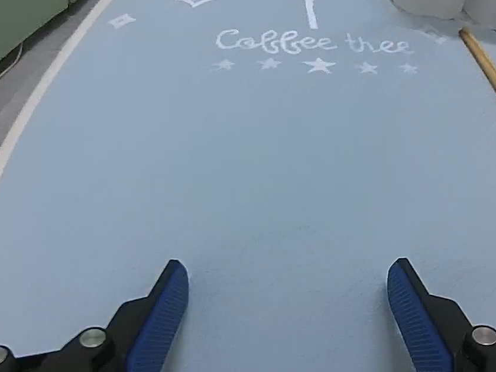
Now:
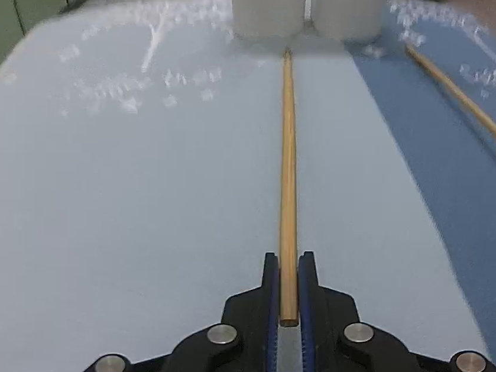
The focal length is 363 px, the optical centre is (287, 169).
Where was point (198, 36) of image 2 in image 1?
[357, 2]
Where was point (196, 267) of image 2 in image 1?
[474, 262]
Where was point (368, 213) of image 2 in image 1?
out of view
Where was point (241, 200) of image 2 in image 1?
[490, 189]
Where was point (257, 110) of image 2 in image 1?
[462, 92]
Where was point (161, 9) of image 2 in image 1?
out of view
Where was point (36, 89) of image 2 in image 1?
[166, 33]
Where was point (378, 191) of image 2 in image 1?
out of view
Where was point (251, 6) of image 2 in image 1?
out of view
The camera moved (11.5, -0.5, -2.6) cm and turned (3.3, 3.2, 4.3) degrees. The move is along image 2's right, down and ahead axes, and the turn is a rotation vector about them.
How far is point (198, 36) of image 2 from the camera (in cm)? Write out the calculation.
Same point in image 1: (357, 2)
Lens distortion: too large to triangulate
Depth by eye: about 31.4 cm
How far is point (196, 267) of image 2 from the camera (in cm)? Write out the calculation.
Same point in image 1: (474, 262)
Lens distortion: too large to triangulate
Depth by eye: about 16.1 cm
